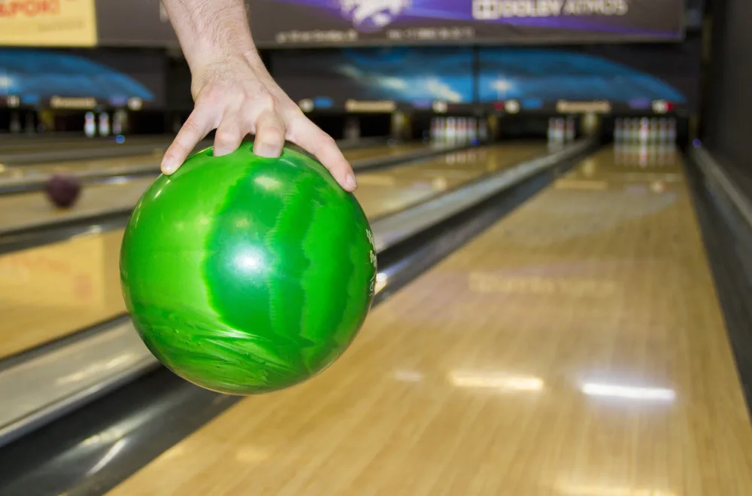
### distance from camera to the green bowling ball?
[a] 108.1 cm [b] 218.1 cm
[a]

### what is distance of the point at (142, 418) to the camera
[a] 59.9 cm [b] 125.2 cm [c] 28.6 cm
[b]

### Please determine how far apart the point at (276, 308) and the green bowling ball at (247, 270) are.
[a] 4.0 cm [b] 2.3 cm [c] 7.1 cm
[a]

